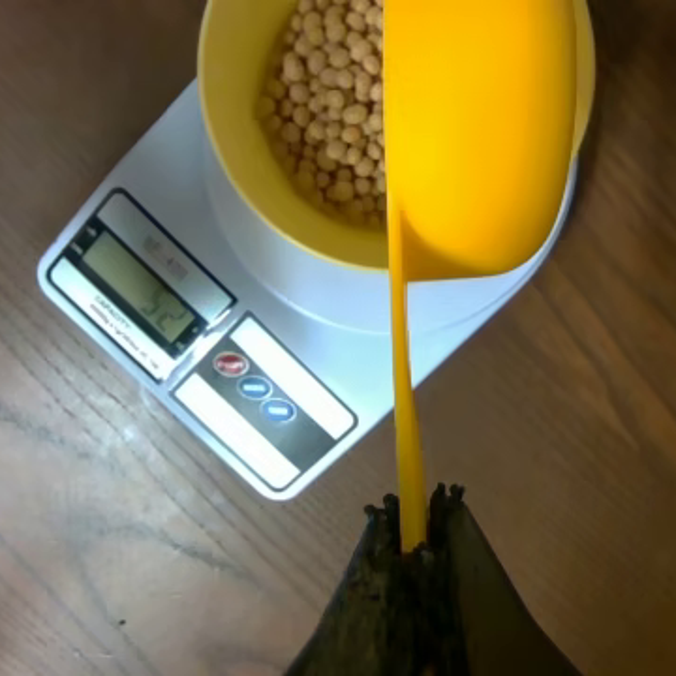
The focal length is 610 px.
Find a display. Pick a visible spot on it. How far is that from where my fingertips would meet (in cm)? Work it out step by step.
Where the fingertips would meet: pixel (400, 558), depth: about 9.5 cm
Display: pixel (147, 293), depth: about 25.9 cm
Ahead = object depth - fingertip depth = 25.9 - 9.5 = 16.4 cm
Right of the fingertips: about -10.8 cm
Down from the fingertips: about -5.2 cm
Straight-line distance = sqrt(ahead^2 + right^2 + down^2) = sqrt(16.4^2 + (-10.8)^2 + (-5.2)^2) = 20.3 cm
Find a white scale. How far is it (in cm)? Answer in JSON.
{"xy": [239, 322], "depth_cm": 25.9}
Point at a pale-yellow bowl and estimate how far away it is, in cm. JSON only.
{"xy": [226, 64], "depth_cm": 19.1}
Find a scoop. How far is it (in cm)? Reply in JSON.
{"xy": [476, 53], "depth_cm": 9.0}
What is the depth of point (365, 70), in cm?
21.0
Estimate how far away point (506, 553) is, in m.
0.30
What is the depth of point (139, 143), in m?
0.24
